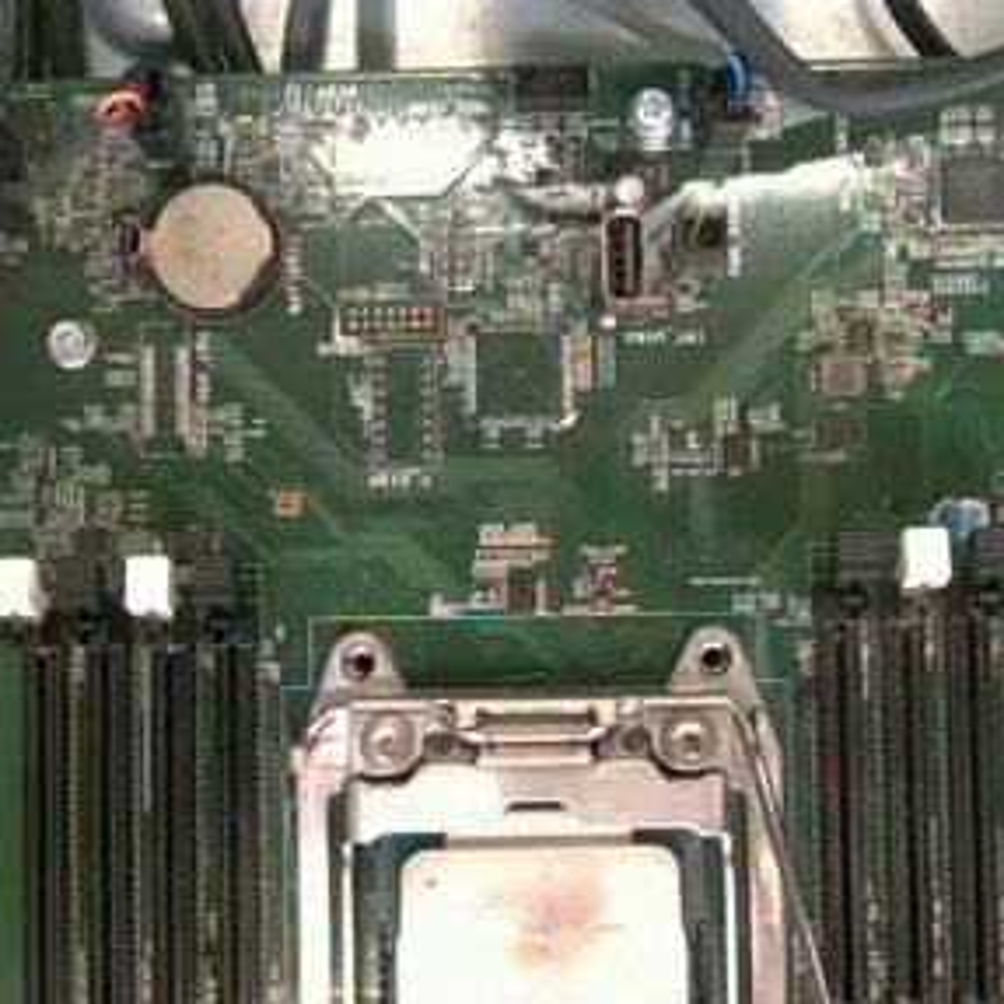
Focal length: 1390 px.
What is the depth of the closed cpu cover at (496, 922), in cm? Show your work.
Actual size ≈ 7.9 cm
Edge pixels: (300, 924), (811, 919)
Size in the image = √((811 − 300)² + (924 − 919)²) = 511 px
Distance = focal length × actual size / size in the image = 1390 × 7.9 / 511 = 21.5 cm
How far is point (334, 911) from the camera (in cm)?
21.6
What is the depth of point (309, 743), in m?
0.216
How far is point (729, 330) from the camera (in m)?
0.222
